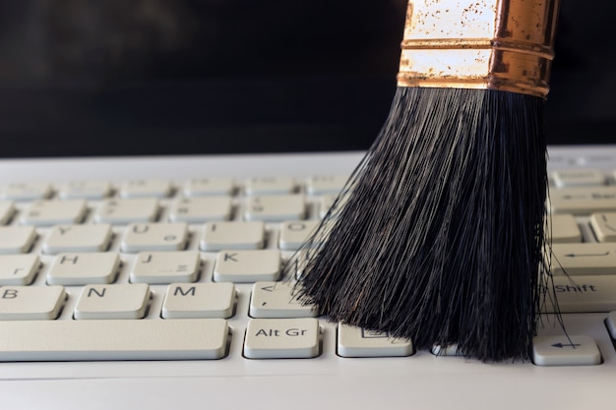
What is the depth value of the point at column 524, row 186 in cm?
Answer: About 23.1 cm from the camera.
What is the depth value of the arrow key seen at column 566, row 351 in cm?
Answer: About 23.5 cm from the camera.
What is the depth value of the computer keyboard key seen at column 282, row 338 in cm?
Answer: About 24.2 cm from the camera.
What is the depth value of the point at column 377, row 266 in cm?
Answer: About 23.9 cm from the camera.
